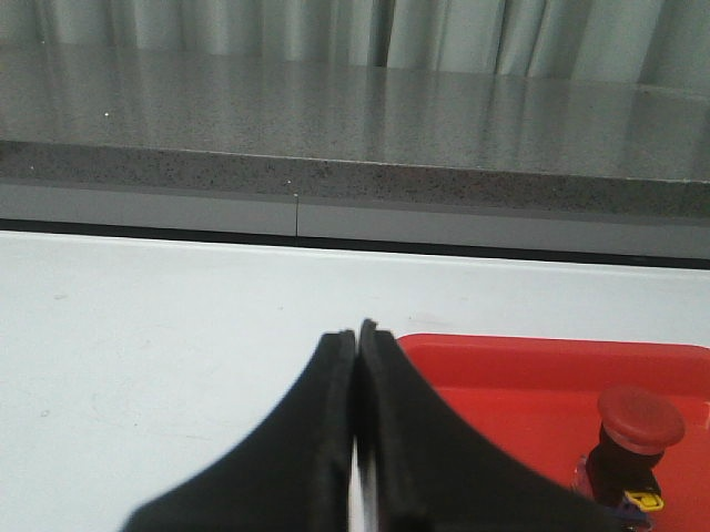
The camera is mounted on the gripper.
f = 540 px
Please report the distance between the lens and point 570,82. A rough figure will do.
Approx. 103 cm.
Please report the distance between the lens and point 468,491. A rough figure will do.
Approx. 6 cm.
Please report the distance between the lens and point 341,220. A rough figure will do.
Approx. 56 cm.
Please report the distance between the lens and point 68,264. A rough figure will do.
Approx. 51 cm.
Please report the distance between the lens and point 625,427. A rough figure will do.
Approx. 25 cm.
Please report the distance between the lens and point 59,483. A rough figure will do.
Approx. 30 cm.
